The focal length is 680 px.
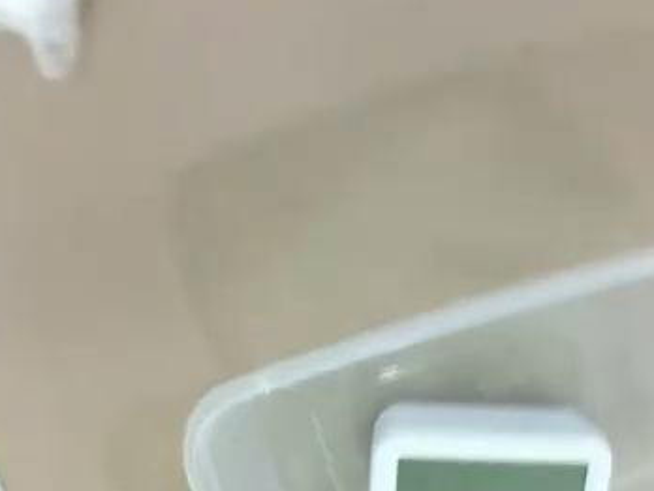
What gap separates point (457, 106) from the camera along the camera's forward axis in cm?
37.8

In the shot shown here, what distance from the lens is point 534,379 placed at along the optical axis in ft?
1.296

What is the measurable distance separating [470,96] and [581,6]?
87mm

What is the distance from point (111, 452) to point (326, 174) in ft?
0.744

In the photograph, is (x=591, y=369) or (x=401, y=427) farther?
(x=591, y=369)

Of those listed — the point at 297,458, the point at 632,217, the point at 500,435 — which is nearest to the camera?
the point at 500,435

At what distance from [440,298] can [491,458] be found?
97 mm

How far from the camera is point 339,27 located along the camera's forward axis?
377 mm

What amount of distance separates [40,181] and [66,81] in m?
0.063

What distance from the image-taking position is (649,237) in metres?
0.379

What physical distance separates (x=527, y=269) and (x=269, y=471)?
198mm

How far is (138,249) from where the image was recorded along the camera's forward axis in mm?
403

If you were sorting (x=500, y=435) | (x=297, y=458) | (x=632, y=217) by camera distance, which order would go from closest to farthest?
(x=500, y=435)
(x=632, y=217)
(x=297, y=458)

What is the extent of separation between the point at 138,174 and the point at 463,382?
231 millimetres

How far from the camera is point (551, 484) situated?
34.9 cm

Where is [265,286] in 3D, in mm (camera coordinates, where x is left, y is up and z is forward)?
(36, -24, 400)

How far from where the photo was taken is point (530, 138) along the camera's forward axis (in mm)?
377

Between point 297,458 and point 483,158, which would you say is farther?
point 297,458

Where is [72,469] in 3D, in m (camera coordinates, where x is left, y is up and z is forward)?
(0.175, -0.147, 0.425)

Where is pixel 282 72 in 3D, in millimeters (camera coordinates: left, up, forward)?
(26, 99, 383)

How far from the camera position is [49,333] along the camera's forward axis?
415 millimetres

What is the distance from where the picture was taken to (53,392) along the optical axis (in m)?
0.420
